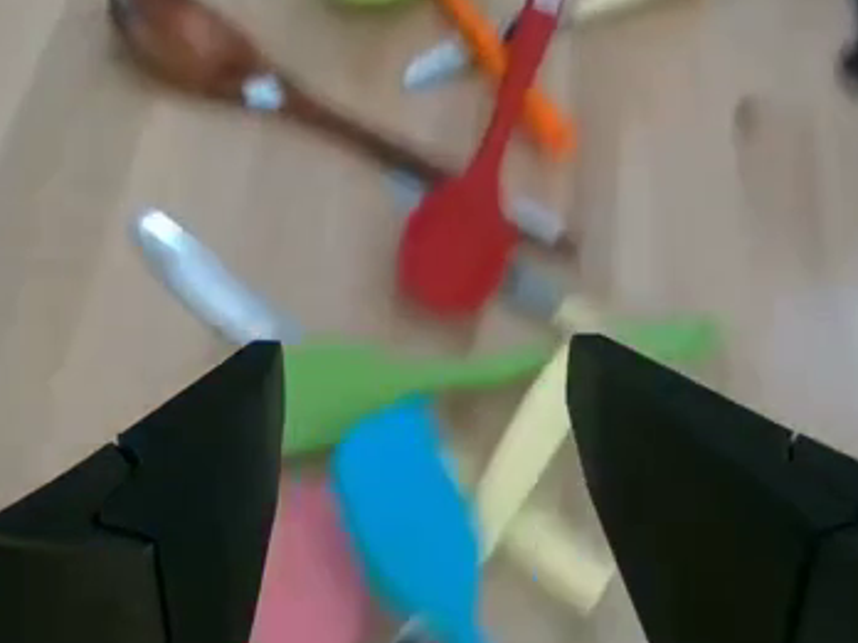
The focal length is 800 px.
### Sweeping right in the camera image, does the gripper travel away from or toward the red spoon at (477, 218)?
toward

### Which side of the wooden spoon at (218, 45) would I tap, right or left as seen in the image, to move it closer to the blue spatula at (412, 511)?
left

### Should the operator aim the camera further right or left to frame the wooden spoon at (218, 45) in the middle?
left

